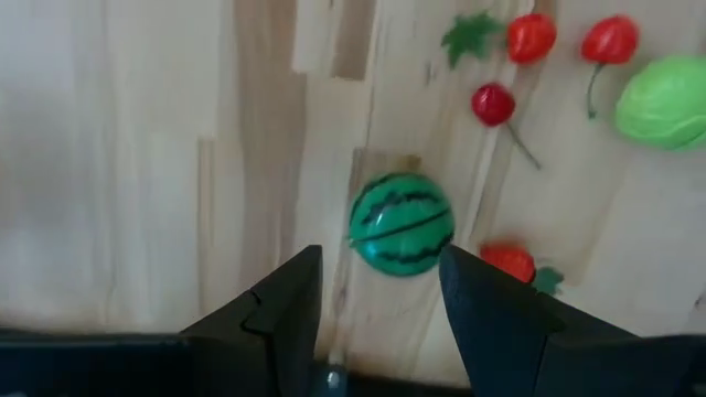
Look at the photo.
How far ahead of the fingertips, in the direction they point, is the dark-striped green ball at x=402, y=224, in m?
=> 0.080 m
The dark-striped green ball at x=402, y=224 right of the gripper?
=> yes
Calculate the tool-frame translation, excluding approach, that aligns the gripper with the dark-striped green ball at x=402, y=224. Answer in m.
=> right 0.014 m, down 0.021 m
